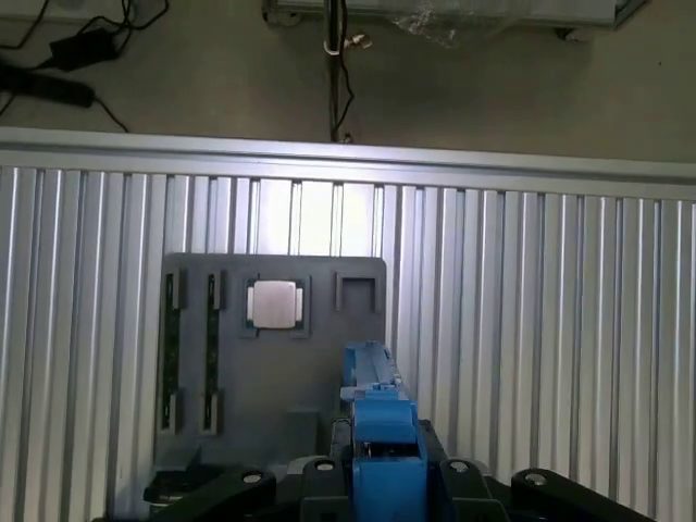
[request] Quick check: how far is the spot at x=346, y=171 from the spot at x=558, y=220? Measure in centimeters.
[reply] Close to 21.5 cm.
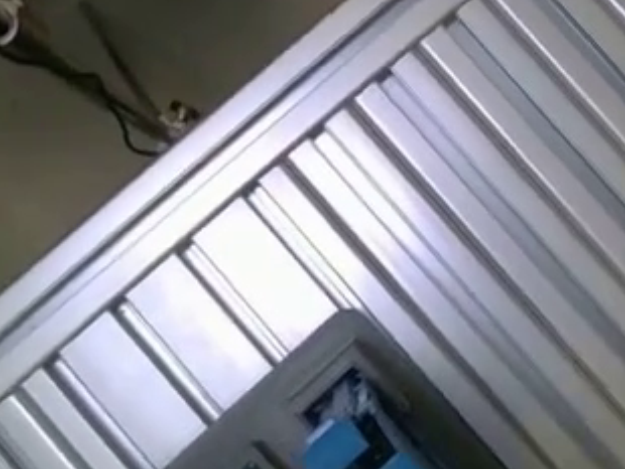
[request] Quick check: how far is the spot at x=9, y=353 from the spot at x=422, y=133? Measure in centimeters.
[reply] Close to 21.2 cm.
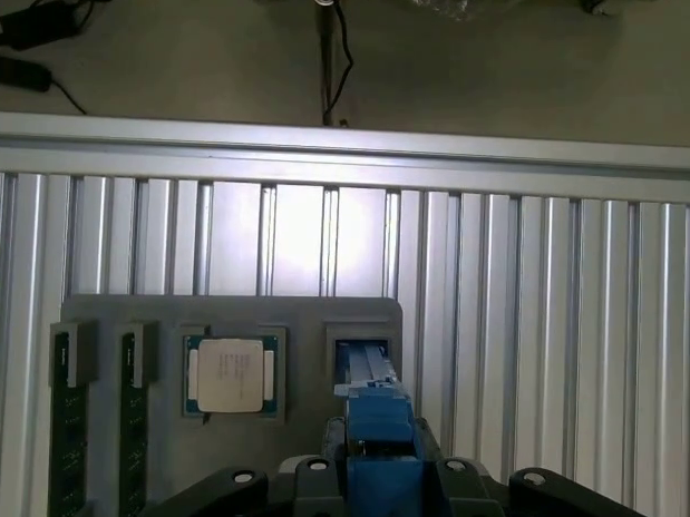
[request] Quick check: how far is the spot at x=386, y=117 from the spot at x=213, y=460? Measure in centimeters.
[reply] Close to 101.2 cm.
